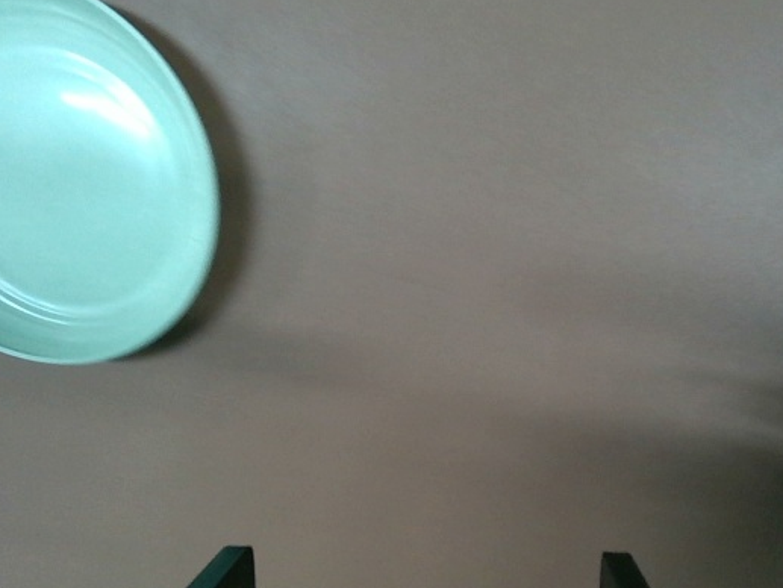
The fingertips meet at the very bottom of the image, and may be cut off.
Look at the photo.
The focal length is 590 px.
Question: You're trying to reach the mint-green plate located at [99, 182]. Move left or right?
Answer: left

Question: How far is the mint-green plate located at [99, 182] beyond where the jaws currently end, along the gripper axis? (Unit: millimetres) Leave out the unit.
Answer: 171

